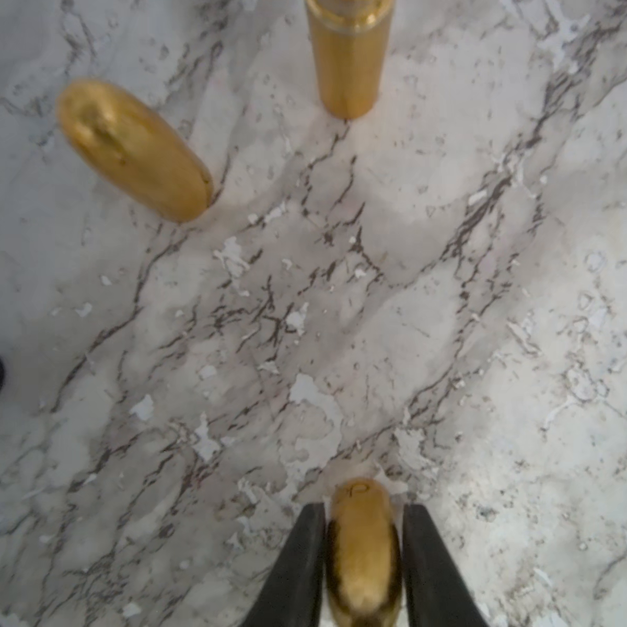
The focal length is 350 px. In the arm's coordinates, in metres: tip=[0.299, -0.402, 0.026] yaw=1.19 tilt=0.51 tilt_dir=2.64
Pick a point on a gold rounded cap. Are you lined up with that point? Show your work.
Gold rounded cap: pixel (361, 548)
Spot straight below the gripper: (361, 518)
Error right in the image ≈ -0.001 m
Error up in the image ≈ 0.001 m
Image right, in the arm's axes = (cos(yaw), sin(yaw)) = (cos(1.19), sin(1.19)) = (0.372, 0.928)
Image up, in the arm's axes = (-sin(yaw), cos(yaw)) = (-0.928, 0.372)
Move = error right * image right + error up * image up = -0.001 * (0.372, 0.928) + 0.001 * (-0.928, 0.372) = (-0.001, -0.001) m
New position = tip + move = (0.299, -0.402) + (-0.001, -0.001) = (0.298, -0.403) m
Distance to move = sqrt((-0.001)^2 + (-0.001)^2) = 0.001 m
Lined up (within 0.02 m)? 0.001 < 0.02, so yes
